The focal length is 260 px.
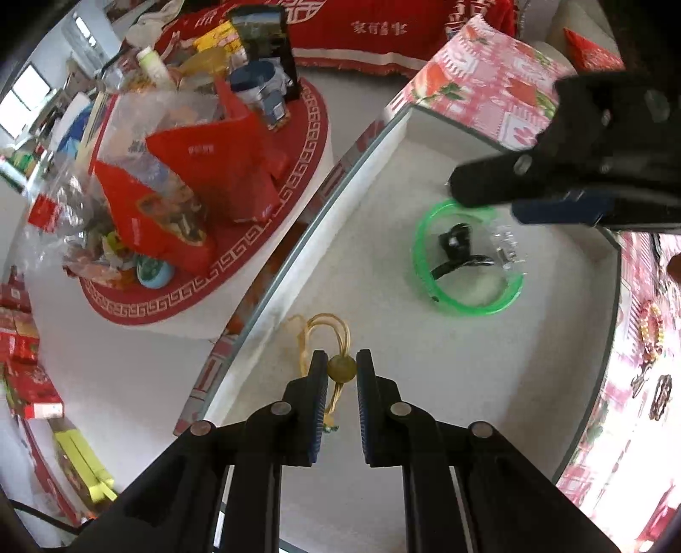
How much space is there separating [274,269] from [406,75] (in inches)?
46.15

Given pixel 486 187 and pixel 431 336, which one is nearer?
pixel 486 187

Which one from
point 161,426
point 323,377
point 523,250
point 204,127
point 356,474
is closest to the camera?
point 323,377

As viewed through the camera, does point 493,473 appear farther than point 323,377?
No

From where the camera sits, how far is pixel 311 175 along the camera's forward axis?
1.366ft

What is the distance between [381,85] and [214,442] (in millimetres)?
1282

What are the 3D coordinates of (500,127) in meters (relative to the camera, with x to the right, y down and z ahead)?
(0.157, -0.163, 0.191)

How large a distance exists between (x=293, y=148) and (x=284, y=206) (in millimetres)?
134

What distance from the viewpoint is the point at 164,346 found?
74.5cm

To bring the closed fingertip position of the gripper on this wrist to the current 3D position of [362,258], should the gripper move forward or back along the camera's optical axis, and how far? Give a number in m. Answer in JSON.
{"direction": "forward", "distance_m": 0.029}

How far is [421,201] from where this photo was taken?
0.166m

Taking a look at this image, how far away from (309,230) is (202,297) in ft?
1.074

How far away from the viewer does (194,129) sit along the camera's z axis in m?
0.222

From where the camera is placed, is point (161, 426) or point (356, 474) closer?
point (356, 474)

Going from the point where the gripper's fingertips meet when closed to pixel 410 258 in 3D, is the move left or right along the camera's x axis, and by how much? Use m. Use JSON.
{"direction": "right", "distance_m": 0.041}

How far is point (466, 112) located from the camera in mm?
197

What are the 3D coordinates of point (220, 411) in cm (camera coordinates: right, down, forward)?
(-7.4, 7.2, 13.3)

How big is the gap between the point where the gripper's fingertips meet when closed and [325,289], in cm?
4.5

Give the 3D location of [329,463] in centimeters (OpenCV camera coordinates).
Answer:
(-0.8, 10.2, 13.2)

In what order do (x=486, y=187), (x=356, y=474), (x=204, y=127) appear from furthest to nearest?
(x=204, y=127) → (x=356, y=474) → (x=486, y=187)

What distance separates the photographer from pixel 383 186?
17.1 centimetres

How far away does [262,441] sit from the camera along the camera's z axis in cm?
6.4

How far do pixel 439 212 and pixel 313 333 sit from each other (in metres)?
0.111

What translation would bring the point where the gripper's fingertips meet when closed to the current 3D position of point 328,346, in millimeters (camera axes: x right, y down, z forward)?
(-8, -2, 19)

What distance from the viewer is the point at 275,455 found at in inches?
2.37

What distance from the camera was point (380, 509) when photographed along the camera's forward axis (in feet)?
0.401
